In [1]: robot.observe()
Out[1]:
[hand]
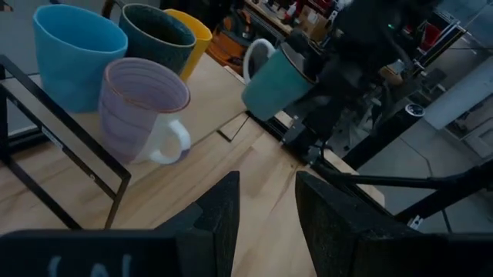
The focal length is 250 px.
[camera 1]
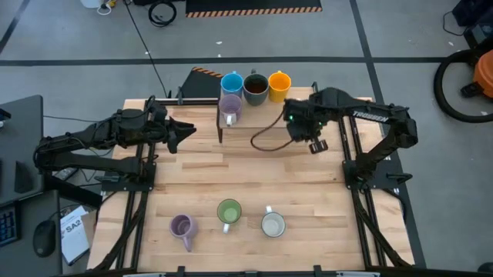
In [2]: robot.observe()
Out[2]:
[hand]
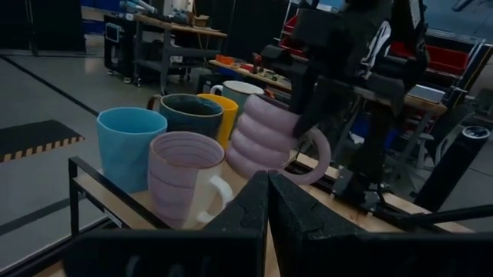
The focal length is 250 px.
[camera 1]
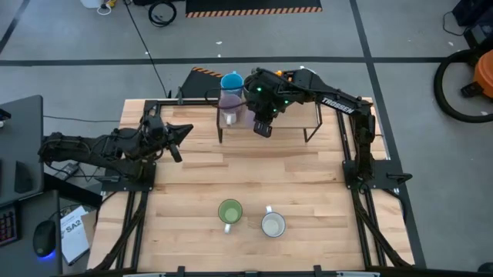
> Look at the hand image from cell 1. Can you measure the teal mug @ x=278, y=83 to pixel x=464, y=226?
415 centimeters
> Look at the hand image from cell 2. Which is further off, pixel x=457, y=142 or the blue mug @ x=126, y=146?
pixel x=457, y=142
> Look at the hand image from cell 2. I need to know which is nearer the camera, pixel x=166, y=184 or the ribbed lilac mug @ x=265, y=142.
pixel x=166, y=184
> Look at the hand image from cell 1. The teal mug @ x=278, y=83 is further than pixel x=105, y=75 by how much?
20 centimeters
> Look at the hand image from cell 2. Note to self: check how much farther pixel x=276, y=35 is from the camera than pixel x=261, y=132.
377 centimeters
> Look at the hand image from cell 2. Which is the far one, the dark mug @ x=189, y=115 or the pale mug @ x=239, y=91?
the pale mug
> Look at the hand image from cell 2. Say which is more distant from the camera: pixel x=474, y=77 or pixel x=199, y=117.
pixel x=474, y=77
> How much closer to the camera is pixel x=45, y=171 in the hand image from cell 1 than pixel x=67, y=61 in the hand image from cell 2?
380 centimeters
